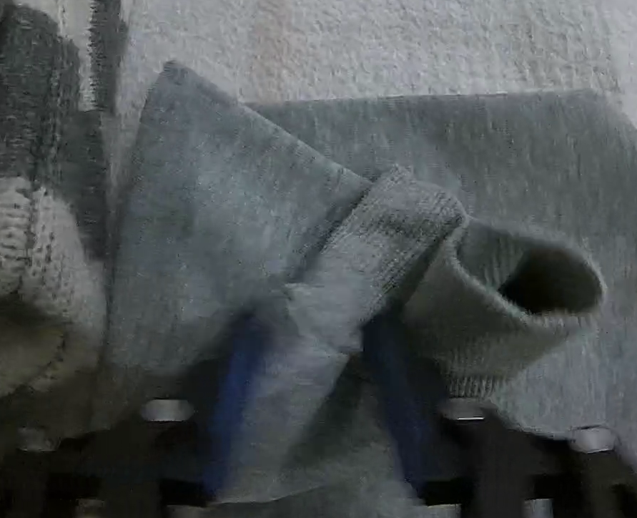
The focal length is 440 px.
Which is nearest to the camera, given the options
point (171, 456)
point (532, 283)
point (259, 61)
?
point (171, 456)

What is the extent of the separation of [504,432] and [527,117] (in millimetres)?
106

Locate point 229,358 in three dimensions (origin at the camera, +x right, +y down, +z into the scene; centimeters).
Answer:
(-2.0, 2.3, 9.6)

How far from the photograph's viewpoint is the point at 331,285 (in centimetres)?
11.4

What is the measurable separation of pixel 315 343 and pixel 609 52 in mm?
166

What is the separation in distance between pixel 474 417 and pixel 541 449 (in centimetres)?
1.6

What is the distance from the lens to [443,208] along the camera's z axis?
117mm

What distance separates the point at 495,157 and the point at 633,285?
0.074 metres

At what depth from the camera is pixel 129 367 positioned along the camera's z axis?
0.116 meters

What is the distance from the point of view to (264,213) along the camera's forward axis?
0.393 ft

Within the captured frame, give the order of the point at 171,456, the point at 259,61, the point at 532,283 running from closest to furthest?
the point at 171,456 < the point at 532,283 < the point at 259,61

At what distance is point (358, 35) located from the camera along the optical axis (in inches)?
5.40

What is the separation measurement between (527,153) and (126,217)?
0.128 m

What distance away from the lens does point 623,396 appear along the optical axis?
0.129 m

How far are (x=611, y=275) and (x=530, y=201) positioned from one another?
0.043 meters

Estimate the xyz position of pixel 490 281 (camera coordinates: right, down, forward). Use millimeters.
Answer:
(46, 7, 112)

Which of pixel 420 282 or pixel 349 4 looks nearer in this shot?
pixel 420 282

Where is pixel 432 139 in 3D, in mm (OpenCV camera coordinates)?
(37, -38, 134)

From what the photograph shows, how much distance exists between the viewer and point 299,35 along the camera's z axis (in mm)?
137

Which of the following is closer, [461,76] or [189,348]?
[189,348]

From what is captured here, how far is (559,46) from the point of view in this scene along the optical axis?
139mm

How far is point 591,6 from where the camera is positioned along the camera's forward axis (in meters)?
0.141

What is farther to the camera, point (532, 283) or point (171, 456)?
point (532, 283)
